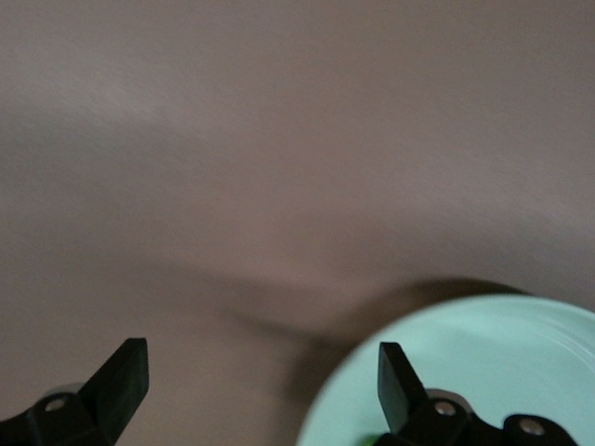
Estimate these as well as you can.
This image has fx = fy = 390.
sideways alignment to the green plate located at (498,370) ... 0.120 m to the right
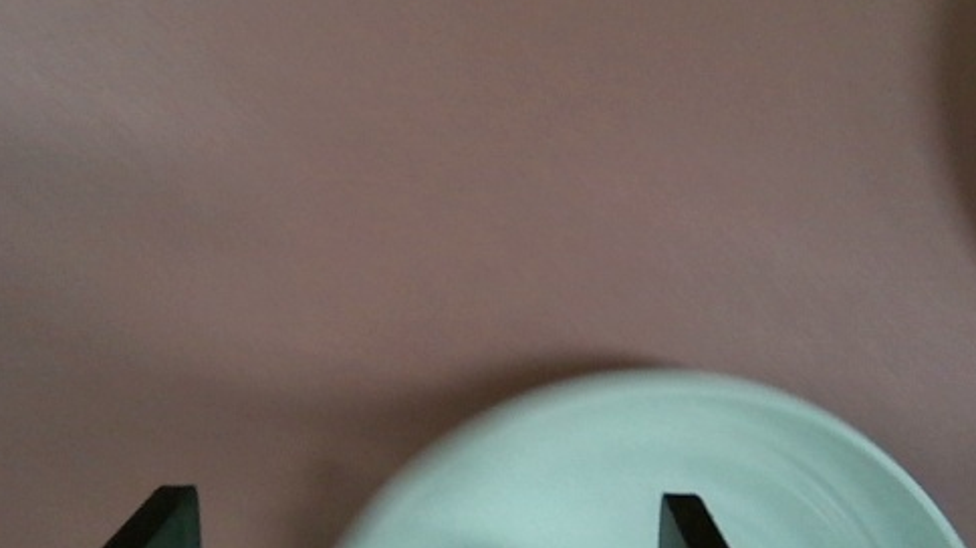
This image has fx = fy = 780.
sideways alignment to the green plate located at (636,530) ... 0.055 m to the right
